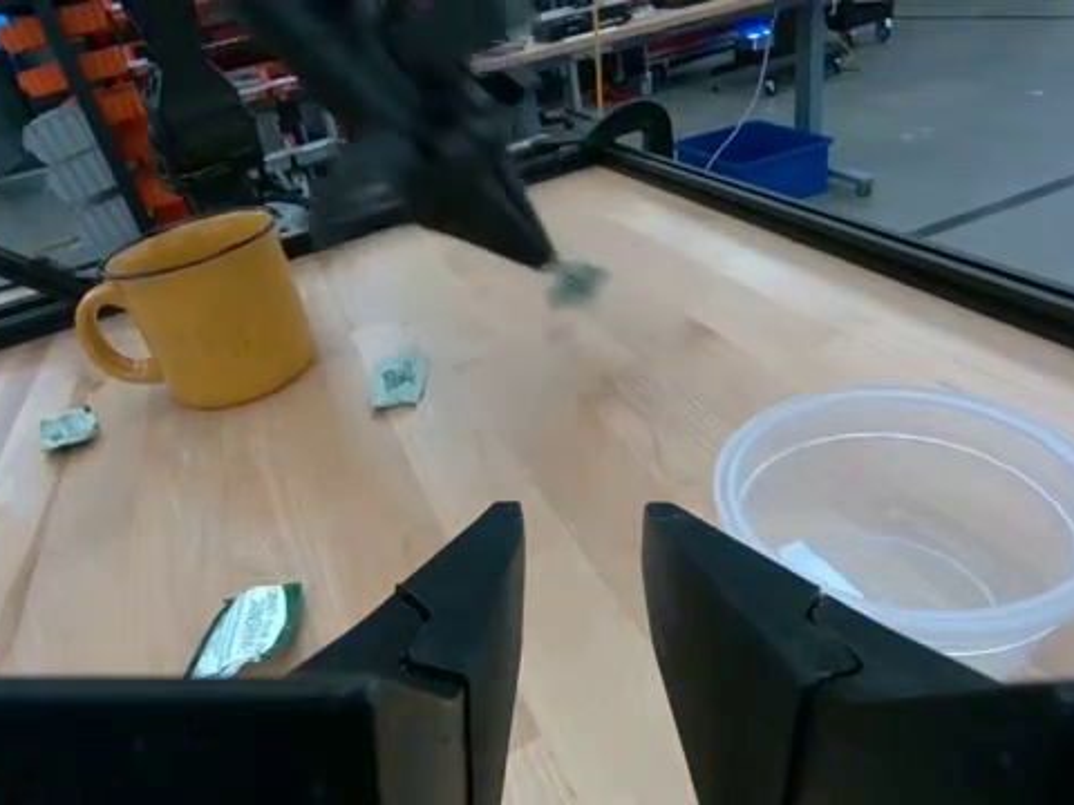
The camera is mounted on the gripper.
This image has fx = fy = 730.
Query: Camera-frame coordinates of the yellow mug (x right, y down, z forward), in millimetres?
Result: (-172, -71, 406)
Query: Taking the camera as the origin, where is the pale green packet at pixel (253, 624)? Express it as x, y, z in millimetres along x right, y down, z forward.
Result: (-99, 84, 282)
